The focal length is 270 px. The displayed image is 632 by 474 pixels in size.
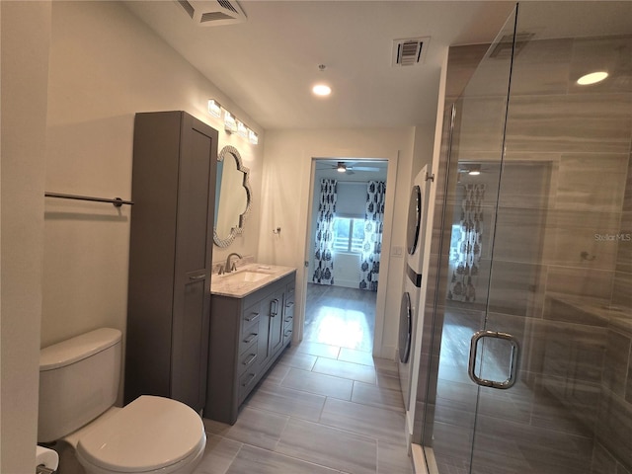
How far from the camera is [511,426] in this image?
4.98 ft

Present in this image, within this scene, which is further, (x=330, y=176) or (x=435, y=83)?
(x=330, y=176)

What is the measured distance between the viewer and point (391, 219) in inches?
114

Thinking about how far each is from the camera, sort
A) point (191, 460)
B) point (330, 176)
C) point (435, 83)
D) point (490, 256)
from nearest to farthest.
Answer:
point (191, 460) < point (490, 256) < point (435, 83) < point (330, 176)

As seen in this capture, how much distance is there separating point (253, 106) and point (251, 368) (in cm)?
227

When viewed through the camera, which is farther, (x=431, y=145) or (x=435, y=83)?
(x=431, y=145)

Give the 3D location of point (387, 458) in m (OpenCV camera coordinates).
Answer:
(0.44, 1.36, 1.67)

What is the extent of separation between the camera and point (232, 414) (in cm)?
184

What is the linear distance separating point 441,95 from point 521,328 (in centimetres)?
147

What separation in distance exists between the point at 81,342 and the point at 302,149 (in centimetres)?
253

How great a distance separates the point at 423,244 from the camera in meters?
1.92

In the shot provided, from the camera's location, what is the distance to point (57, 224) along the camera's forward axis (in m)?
1.22

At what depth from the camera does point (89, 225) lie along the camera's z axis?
1.36 meters

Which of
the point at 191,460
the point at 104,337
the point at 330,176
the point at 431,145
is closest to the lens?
the point at 191,460

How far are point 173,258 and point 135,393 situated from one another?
843mm

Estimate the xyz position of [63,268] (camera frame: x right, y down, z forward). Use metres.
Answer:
(-1.16, 0.14, 1.26)

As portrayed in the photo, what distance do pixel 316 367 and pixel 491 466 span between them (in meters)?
1.47

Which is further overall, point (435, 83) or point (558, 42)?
point (435, 83)

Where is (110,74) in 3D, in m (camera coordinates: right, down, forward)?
(-1.05, -0.83, 1.39)

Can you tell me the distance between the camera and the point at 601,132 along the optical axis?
4.50 feet

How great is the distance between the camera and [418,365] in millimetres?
1751

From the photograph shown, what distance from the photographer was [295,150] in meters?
3.11

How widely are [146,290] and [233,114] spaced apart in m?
1.71
